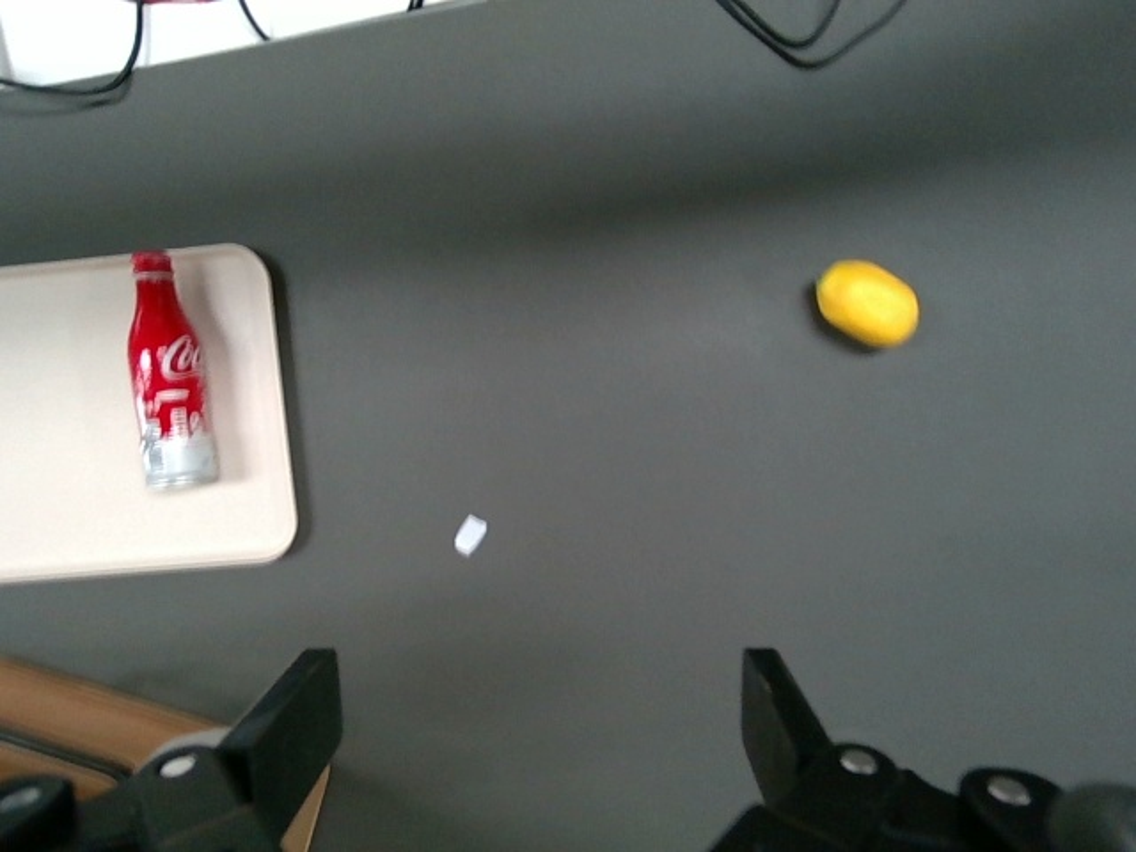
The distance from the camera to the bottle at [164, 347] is 0.54 m.
